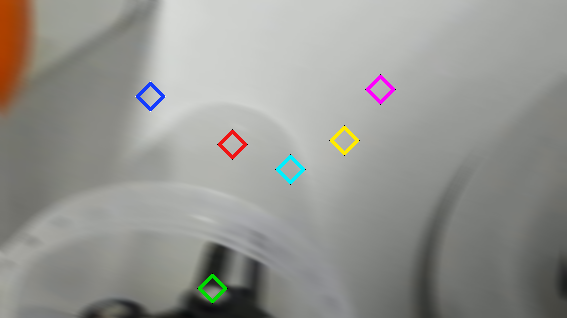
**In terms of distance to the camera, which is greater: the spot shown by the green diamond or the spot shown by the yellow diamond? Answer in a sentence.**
Between the spot shown by the green diamond and the spot shown by the yellow diamond, the more distant from the lens is the spot shown by the yellow diamond.

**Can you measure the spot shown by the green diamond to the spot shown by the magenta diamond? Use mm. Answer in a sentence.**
Taking depth into account, the spot shown by the green diamond and the spot shown by the magenta diamond are 153mm apart.

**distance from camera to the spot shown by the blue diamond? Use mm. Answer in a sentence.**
Relative to the camera, the spot shown by the blue diamond sits at a depth of 255mm.

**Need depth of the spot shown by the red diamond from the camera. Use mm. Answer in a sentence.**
The camera depth at the spot shown by the red diamond is 255mm.

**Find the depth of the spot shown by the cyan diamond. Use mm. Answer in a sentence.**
The camera sees the spot shown by the cyan diamond at a depth of 262mm.

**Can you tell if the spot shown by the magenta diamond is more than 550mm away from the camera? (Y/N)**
N.

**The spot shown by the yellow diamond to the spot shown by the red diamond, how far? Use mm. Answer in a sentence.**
The direct distance between the spot shown by the yellow diamond and the spot shown by the red diamond works out to 51mm.

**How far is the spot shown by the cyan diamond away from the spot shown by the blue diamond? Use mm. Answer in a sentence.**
A straight line from the spot shown by the cyan diamond to the spot shown by the blue diamond would be 72mm long.

